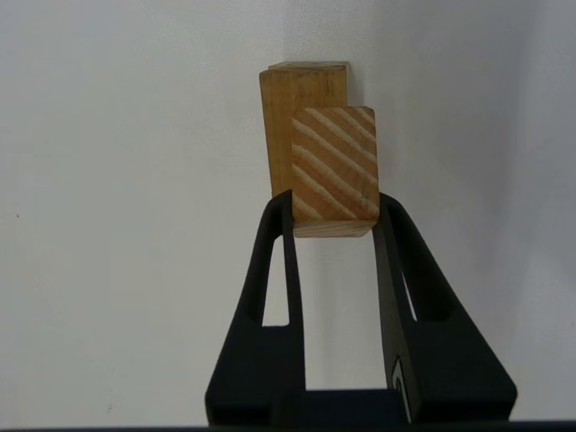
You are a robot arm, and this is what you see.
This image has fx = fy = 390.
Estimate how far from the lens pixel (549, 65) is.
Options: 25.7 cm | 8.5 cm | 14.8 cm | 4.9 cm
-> 14.8 cm
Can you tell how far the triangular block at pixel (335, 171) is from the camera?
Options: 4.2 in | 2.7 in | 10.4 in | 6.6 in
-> 4.2 in
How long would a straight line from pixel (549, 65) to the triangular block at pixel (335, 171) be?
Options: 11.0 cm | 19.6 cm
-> 11.0 cm
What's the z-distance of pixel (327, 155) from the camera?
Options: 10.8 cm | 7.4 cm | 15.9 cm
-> 10.8 cm
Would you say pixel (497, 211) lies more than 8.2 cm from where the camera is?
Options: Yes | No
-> Yes
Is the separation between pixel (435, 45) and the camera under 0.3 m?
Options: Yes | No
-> Yes
